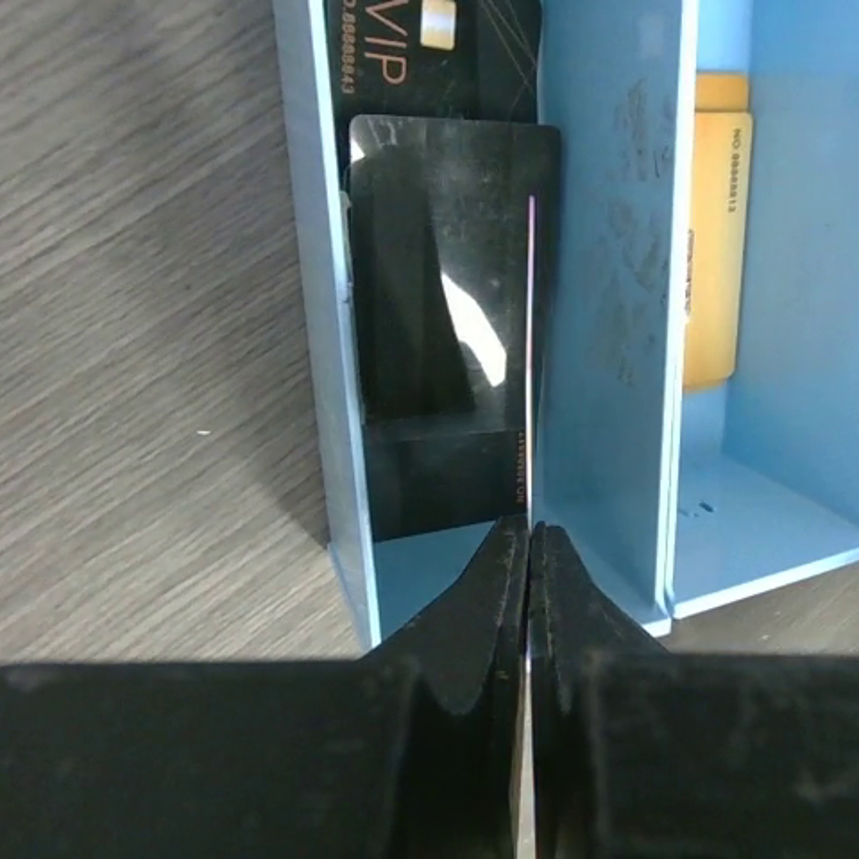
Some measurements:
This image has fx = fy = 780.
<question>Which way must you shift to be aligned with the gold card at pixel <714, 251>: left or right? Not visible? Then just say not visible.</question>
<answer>right</answer>
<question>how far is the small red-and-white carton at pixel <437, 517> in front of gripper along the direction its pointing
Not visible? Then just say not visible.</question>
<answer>not visible</answer>
